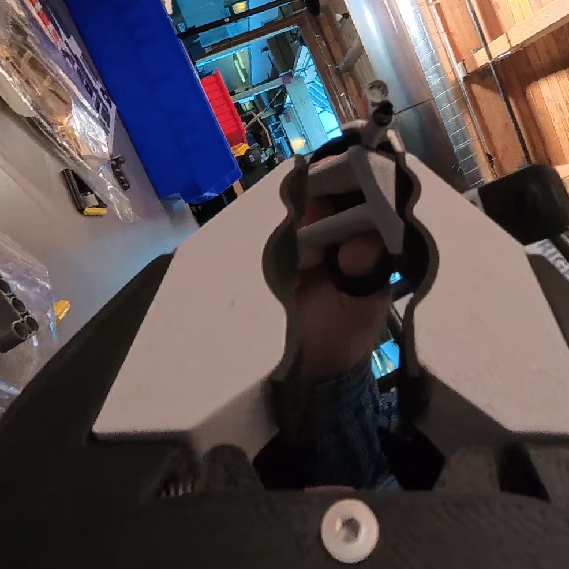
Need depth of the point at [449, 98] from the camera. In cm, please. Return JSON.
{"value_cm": 374}
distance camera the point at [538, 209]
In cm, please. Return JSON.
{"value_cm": 25}
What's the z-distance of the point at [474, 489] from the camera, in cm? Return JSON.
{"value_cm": 6}
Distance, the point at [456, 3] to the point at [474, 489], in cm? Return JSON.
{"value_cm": 495}
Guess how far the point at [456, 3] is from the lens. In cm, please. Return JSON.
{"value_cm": 385}
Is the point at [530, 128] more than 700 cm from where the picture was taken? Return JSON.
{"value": false}
